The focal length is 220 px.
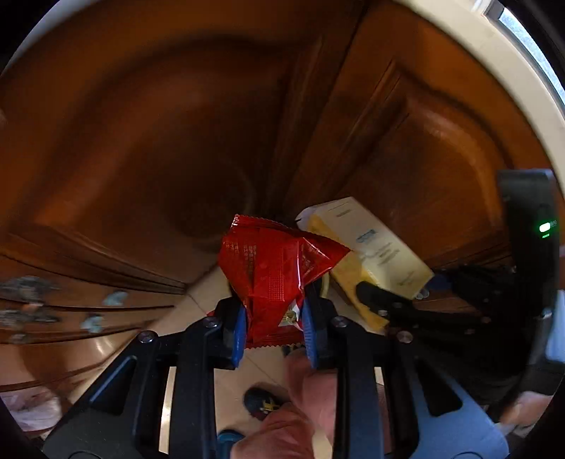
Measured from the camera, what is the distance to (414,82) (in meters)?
0.148

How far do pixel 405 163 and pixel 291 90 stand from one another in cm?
15.9

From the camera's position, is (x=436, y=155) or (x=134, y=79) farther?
(x=436, y=155)

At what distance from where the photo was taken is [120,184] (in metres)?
0.134

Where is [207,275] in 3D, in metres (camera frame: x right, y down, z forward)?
(-0.236, 0.170, 0.700)

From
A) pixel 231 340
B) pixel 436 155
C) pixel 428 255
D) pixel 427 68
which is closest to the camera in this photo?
pixel 231 340

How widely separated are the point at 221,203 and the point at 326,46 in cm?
26.0

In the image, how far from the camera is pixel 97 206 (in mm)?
125

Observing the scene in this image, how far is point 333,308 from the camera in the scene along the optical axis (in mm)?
92

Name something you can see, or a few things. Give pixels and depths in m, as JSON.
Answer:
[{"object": "red wrapper", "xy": [275, 268], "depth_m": 0.105}]

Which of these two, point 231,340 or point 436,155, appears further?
point 436,155

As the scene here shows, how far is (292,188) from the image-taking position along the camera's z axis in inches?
19.64

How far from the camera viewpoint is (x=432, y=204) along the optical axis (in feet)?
0.749

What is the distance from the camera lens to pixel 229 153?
0.746ft

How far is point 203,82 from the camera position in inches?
4.68

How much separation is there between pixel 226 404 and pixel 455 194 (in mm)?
816

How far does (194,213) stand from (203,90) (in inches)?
7.30

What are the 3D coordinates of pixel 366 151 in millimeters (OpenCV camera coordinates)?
(121, -100, 267)
